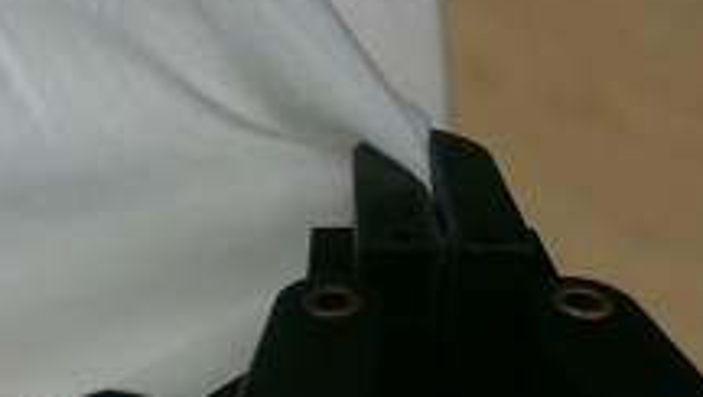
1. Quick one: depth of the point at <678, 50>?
About 38.0 cm
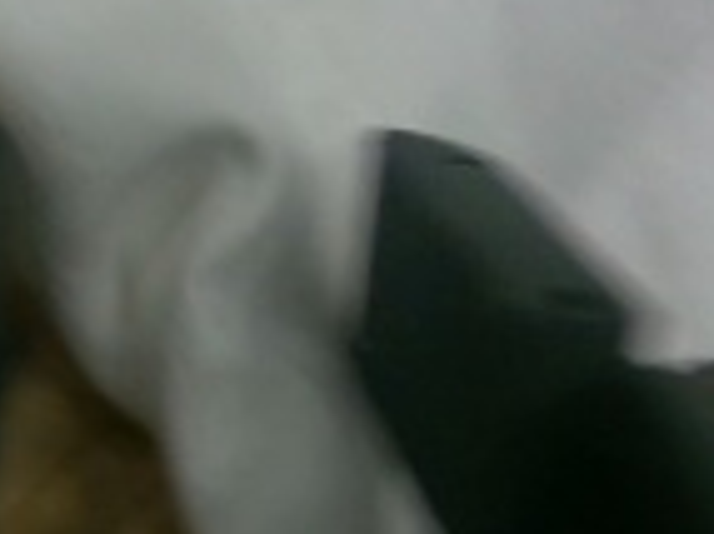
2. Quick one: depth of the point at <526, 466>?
About 8.4 cm
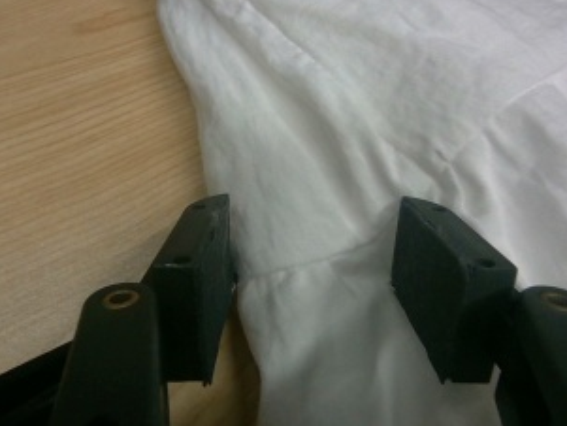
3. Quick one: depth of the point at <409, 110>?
About 13.5 cm
